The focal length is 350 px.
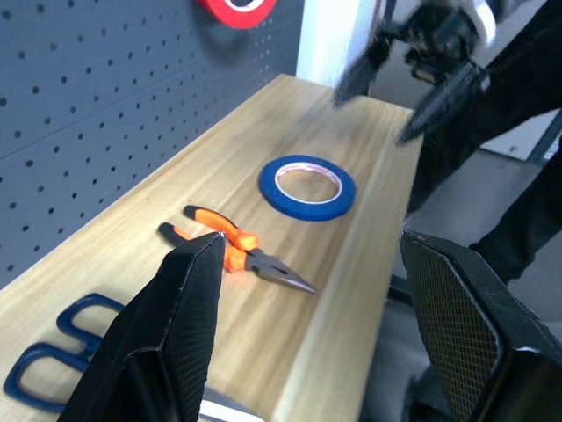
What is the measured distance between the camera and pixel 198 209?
34.7cm

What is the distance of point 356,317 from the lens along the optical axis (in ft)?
0.94

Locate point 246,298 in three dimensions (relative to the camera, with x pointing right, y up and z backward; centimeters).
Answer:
(-2.8, -7.1, -28.7)

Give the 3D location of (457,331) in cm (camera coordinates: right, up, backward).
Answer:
(3.7, -2.5, -7.1)

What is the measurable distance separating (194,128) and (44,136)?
0.671 ft

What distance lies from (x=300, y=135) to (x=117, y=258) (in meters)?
0.30

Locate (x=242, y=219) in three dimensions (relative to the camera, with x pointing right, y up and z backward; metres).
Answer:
(-0.039, -0.007, -0.357)

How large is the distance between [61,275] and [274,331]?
0.18 m

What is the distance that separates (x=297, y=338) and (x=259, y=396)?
51mm

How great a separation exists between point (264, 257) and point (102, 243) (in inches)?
5.89

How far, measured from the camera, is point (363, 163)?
18.12 inches

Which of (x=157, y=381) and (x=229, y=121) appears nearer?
(x=157, y=381)

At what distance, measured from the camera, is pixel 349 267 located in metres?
0.32

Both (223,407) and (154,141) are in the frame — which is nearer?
(223,407)

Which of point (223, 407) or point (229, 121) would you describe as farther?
point (229, 121)

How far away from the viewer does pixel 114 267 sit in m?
0.30

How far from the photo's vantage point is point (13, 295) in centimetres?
27.0

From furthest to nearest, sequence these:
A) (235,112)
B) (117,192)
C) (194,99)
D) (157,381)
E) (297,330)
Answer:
(235,112)
(194,99)
(117,192)
(297,330)
(157,381)

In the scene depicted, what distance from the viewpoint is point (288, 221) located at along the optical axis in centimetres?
36.2

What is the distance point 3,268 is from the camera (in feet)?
0.90

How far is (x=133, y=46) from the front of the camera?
313 millimetres

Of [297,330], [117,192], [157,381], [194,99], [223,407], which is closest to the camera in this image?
[157,381]

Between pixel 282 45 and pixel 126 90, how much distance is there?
1.238 feet
